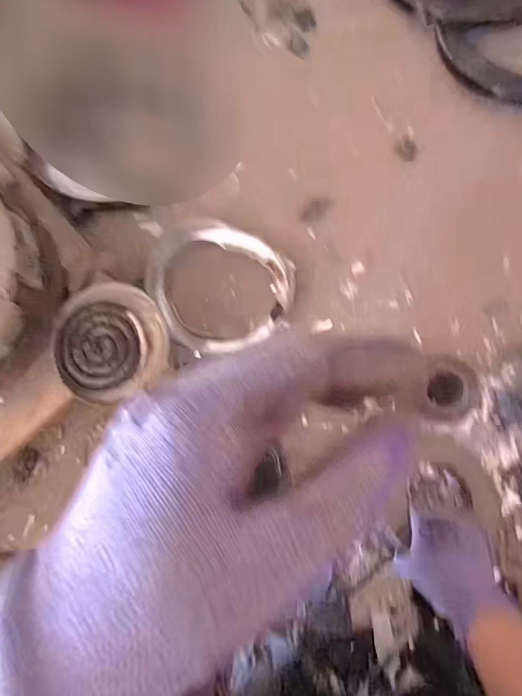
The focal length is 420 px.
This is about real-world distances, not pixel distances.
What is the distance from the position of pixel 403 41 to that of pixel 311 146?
0.208 meters

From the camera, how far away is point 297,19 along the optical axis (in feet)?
2.218

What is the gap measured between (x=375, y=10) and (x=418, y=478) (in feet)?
2.340

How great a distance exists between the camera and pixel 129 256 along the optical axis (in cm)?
60.3

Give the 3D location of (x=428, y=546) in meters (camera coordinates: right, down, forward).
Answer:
(0.175, 0.207, 0.433)

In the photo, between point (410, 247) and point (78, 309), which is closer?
point (78, 309)

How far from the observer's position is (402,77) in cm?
63.6

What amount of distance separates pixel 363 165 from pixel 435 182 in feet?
0.372

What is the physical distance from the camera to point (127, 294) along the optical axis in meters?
0.508

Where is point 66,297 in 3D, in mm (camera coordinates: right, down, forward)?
(-241, -63, 517)

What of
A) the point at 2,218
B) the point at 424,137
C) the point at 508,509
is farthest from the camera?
the point at 424,137

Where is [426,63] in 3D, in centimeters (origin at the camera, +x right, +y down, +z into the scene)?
(25.0, -43.0, 62.8)

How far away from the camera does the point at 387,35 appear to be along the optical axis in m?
0.639

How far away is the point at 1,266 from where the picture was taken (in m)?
0.431

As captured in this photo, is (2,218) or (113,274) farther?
(113,274)

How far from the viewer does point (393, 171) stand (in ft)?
2.109

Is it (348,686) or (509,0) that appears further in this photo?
(509,0)

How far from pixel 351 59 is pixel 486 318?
45.0 centimetres

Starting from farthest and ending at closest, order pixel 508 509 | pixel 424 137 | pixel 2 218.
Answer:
1. pixel 424 137
2. pixel 508 509
3. pixel 2 218

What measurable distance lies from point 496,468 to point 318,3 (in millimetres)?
765

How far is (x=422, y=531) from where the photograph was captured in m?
0.445

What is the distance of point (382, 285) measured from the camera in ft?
2.054

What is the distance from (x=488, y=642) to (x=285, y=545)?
35.7 centimetres
